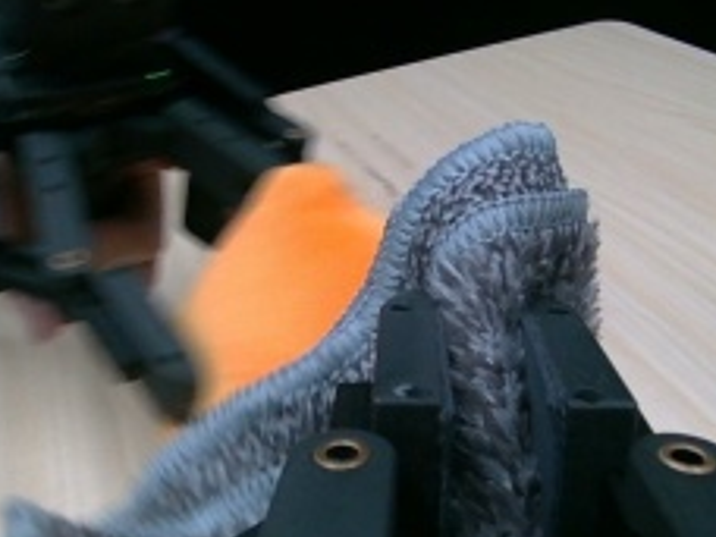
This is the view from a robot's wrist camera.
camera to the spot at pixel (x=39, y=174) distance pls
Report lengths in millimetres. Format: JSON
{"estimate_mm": 180}

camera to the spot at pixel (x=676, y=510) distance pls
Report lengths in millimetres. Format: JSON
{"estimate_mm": 59}

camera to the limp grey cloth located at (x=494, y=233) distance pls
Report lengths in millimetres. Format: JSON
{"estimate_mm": 106}

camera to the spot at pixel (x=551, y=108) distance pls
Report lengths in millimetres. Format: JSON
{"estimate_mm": 502}

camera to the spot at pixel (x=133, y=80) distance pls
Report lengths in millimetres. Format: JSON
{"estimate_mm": 210}

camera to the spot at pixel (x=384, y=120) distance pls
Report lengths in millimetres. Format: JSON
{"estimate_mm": 507}

